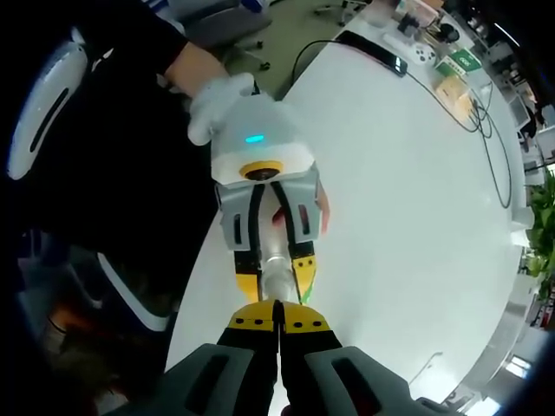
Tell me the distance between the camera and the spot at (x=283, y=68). 105.2 centimetres.
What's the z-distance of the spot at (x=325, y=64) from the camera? 24.5 centimetres.
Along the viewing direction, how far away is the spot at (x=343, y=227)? 23.6 centimetres.
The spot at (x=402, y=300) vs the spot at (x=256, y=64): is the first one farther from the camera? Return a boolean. False
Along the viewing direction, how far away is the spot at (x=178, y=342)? 22.9 centimetres.
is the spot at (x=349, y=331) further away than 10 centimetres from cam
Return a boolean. True
